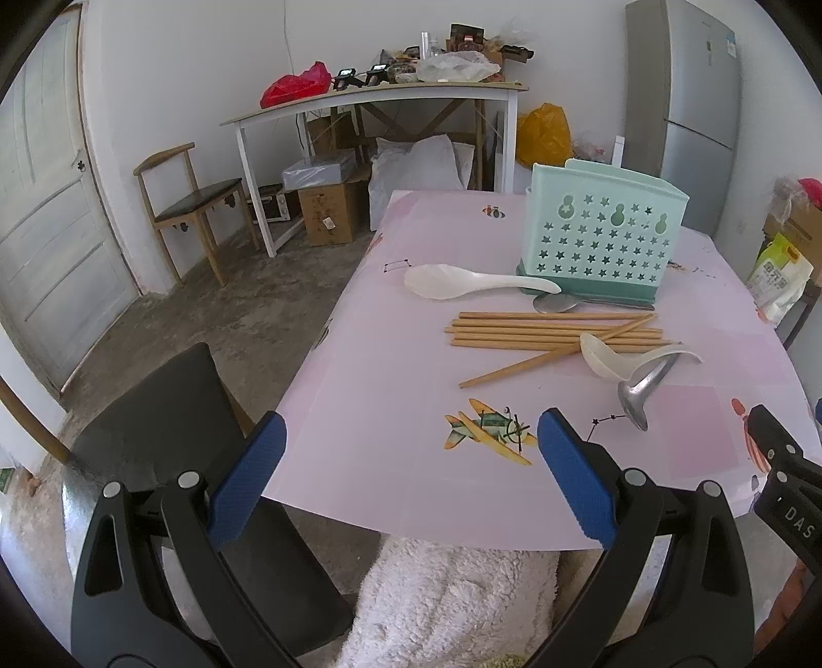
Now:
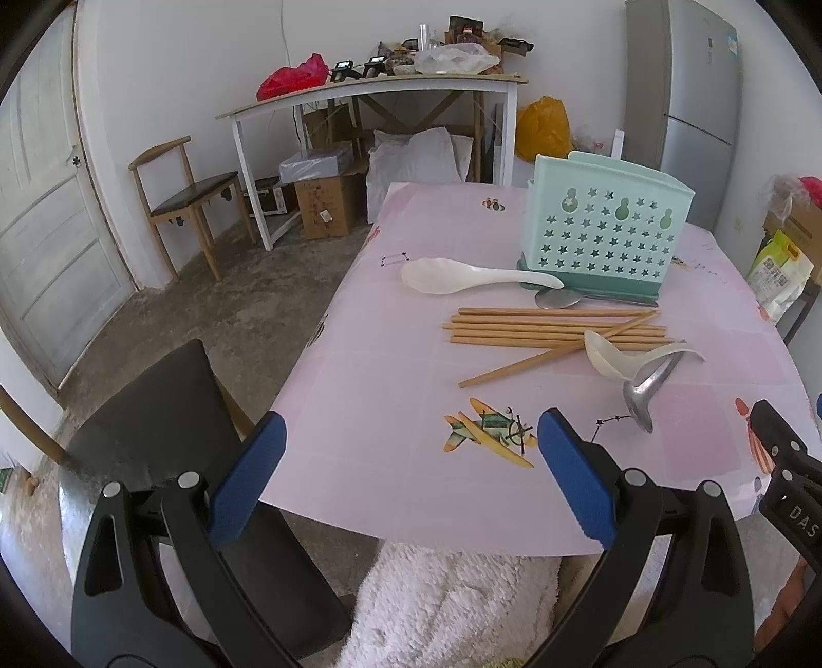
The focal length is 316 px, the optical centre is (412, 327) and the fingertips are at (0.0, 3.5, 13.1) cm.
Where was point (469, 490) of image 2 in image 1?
[468, 487]
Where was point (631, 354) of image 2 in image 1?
[627, 356]
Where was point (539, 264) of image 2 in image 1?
[537, 270]
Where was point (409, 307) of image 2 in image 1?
[411, 311]
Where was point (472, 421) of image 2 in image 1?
[472, 420]
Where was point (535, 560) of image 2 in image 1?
[533, 555]
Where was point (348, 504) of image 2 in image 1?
[352, 501]
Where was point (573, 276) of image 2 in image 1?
[570, 281]
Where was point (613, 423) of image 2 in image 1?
[609, 422]
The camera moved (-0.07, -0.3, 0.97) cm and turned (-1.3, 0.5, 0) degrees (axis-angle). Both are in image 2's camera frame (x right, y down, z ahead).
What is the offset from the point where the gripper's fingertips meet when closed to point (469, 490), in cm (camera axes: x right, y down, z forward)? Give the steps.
Match in image 1: (468, 487)
Lens distortion: too large to triangulate
Depth ~ 17.5 cm
Right of the camera ~ 3.5 cm
Down from the camera ~ 10.1 cm
Offset = (right, down, depth) - fingertips = (3.5, 10.1, 17.5) - (0.0, 3.5, 13.1) = (3.5, 6.6, 4.4) cm
Between the fingers? no
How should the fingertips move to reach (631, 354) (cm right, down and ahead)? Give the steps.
Match in image 1: (627, 356)
Lens distortion: too large to triangulate
Depth ~ 24.0 cm
Right of the camera ~ 20.2 cm
Down from the camera ~ 2.5 cm
Offset = (right, down, depth) - fingertips = (20.2, 2.5, 24.0) - (0.0, 3.5, 13.1) = (20.2, -1.0, 10.9) cm
Between the fingers? no
